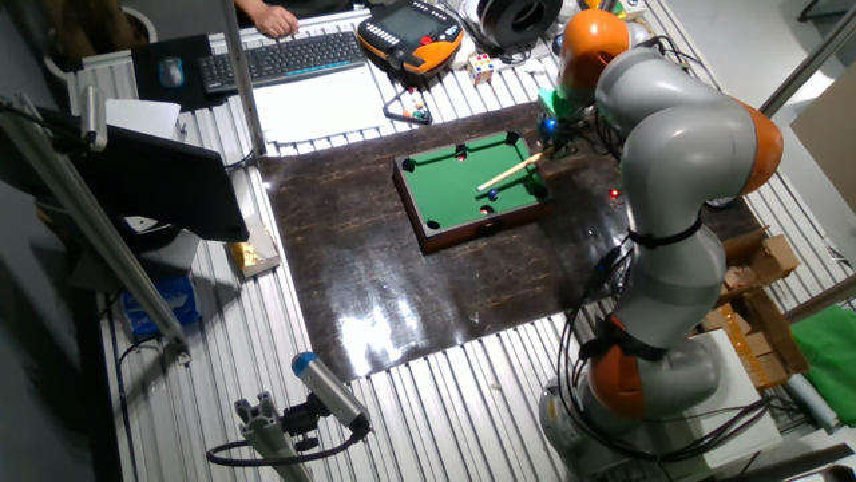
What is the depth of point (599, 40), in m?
1.088
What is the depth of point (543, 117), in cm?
143.7
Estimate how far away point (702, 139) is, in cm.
79.2
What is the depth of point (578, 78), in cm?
116.6
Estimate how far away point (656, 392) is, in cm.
94.8
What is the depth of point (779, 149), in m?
0.817
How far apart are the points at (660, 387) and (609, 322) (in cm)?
12.4
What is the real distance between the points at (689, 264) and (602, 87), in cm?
33.5
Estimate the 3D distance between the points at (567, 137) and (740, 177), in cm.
60.0
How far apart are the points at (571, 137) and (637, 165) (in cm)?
57.8
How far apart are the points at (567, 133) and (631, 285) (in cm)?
51.9
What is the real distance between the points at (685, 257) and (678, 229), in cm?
4.7
